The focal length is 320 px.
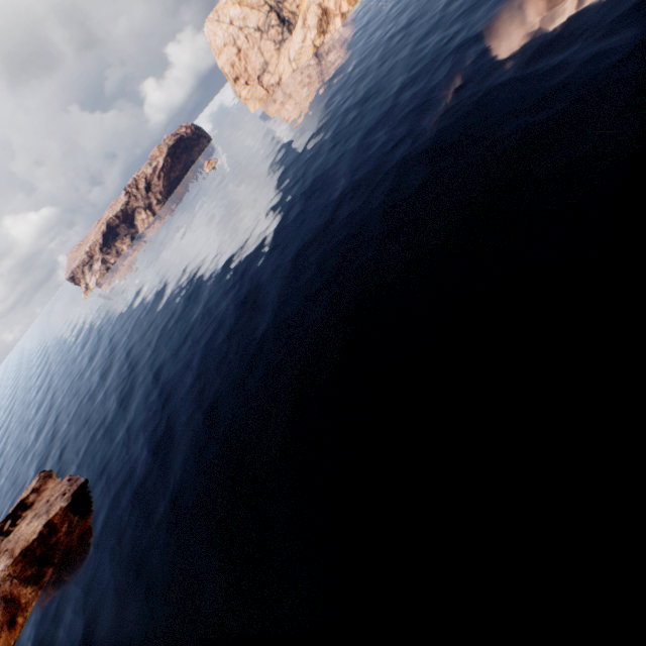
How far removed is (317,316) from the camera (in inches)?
1193

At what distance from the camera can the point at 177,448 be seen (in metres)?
34.1

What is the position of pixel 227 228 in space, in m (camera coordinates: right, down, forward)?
(-18.90, -18.70, 64.00)

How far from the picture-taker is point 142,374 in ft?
171

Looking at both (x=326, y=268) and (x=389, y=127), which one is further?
(x=389, y=127)

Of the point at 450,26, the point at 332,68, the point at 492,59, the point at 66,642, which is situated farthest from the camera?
the point at 332,68

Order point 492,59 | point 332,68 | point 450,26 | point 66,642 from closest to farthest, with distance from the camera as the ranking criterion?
point 66,642 → point 492,59 → point 450,26 → point 332,68

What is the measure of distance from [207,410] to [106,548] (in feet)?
55.4

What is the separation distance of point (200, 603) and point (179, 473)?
11814 millimetres

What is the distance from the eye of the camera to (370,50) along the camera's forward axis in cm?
6425

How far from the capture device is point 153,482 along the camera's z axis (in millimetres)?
33500

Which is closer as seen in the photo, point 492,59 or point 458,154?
point 458,154

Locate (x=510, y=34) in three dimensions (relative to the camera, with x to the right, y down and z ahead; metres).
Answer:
(19.91, -30.64, 34.34)

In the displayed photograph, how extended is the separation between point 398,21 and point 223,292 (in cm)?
6319

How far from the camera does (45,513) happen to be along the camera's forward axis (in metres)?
40.8

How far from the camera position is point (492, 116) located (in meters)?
29.2

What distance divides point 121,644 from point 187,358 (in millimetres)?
27898

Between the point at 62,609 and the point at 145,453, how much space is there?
15.4 m

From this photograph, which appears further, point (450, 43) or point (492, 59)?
point (450, 43)

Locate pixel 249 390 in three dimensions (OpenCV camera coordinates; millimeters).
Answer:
(-7066, 6481, 31188)

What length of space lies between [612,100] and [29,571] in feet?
230

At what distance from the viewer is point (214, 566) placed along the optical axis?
22.8 meters

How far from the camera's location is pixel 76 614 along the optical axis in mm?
30359
